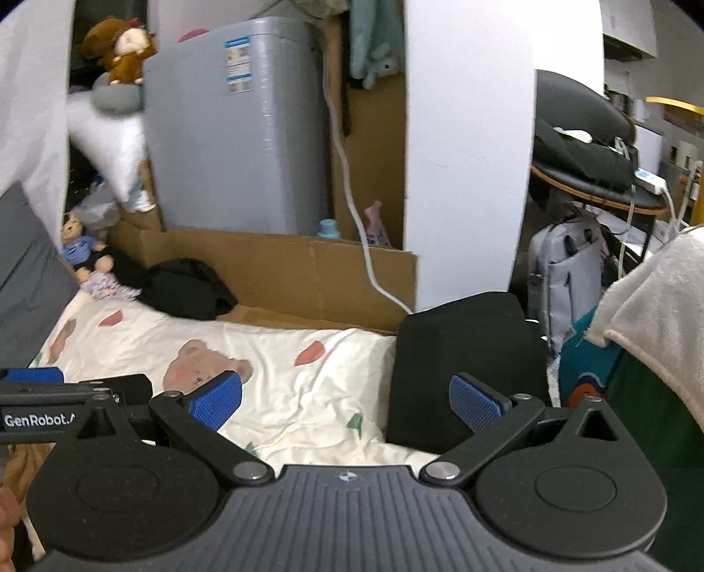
Prompt: 90 cm — is point (500, 143) closer than that to the camera?
Response: yes

Prompt: 40 cm — is point (179, 192) closer than that to the camera?
Response: no

Prompt: 70 cm — is point (161, 262) closer than that to the camera?
Response: no

Prompt: 200 cm — is point (374, 147) closer than that to the camera?
Response: yes

Prompt: 30 cm — is point (577, 335) closer than that to the camera?
Response: no

